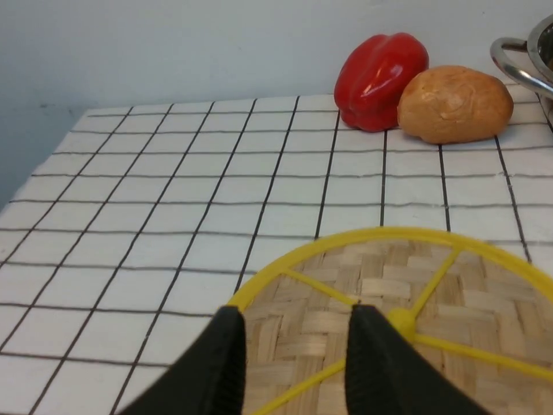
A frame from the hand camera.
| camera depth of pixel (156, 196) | 46.9 centimetres |
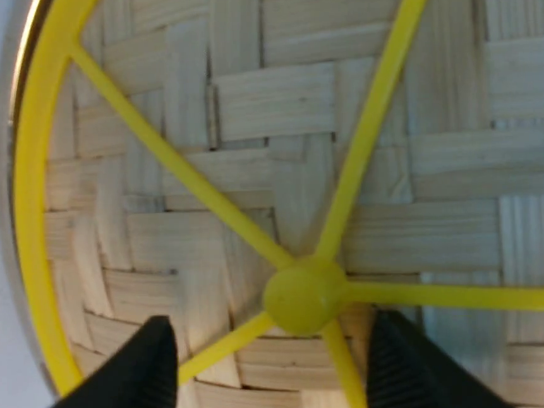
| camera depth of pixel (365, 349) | 12.3 centimetres |
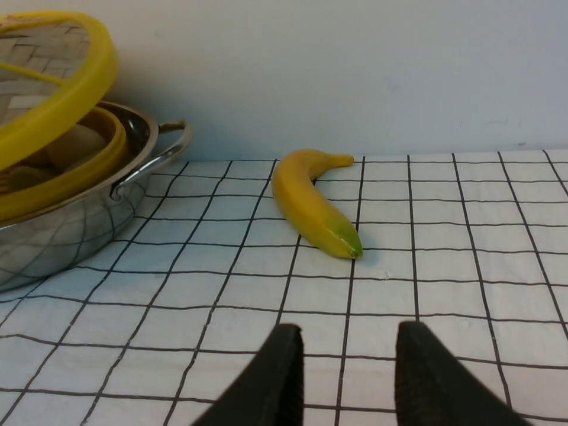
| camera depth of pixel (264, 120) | 58.2 centimetres |
